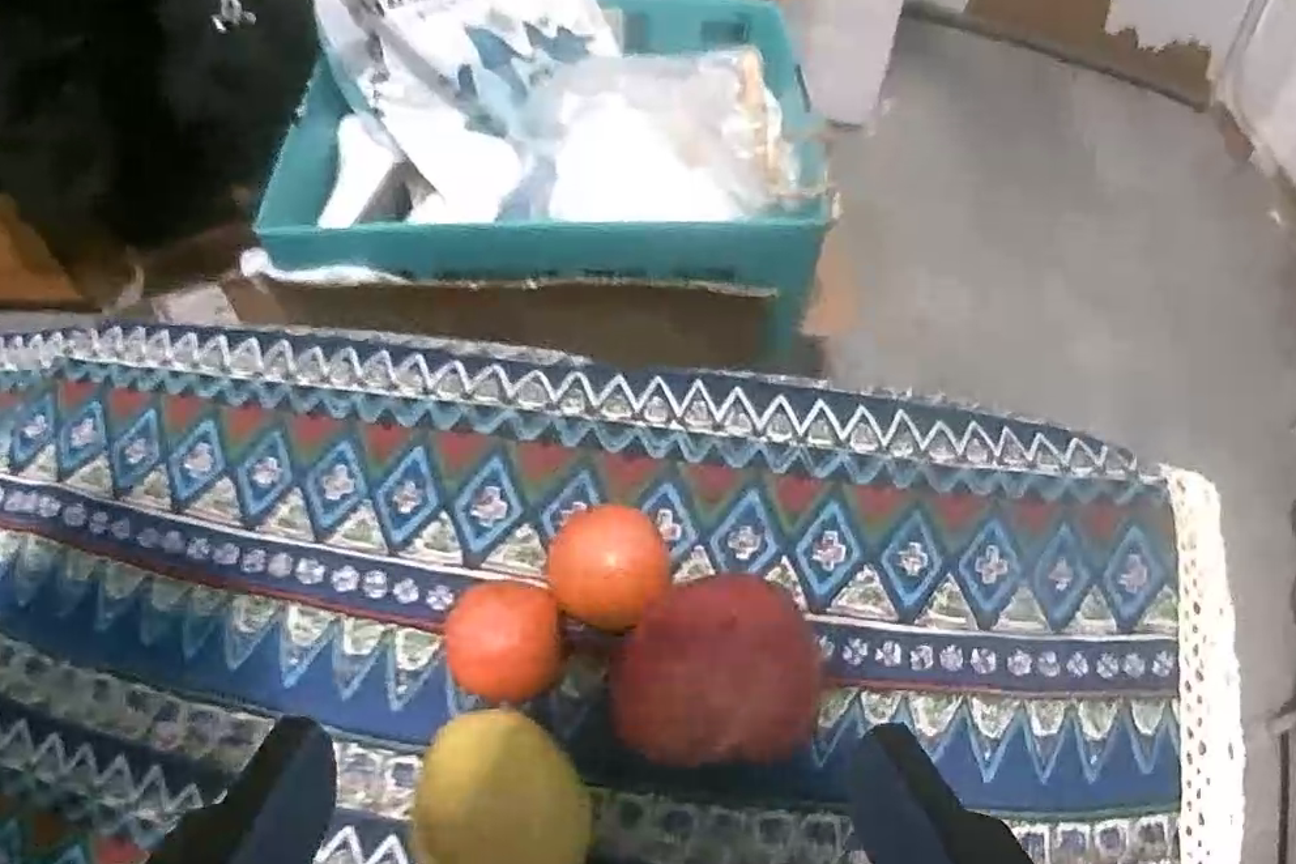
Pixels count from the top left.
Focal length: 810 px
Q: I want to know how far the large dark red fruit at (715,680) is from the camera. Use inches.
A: Approximately 9.7 inches.
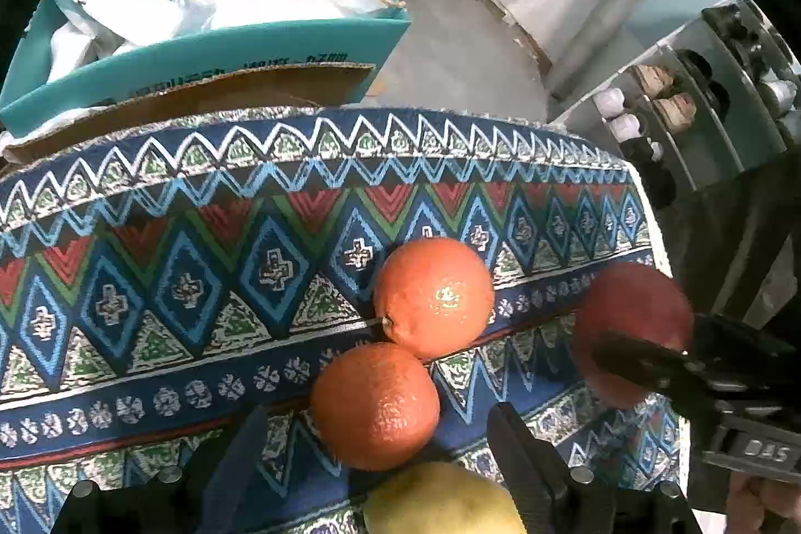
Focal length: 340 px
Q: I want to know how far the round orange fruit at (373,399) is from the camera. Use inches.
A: Approximately 4.1 inches.
